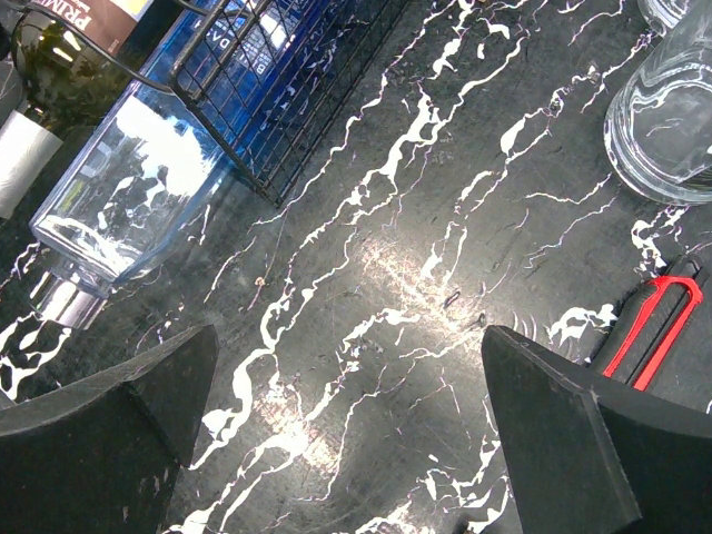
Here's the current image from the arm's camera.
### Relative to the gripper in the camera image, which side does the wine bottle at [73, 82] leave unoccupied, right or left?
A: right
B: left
A

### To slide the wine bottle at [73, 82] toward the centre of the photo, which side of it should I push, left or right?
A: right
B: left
B

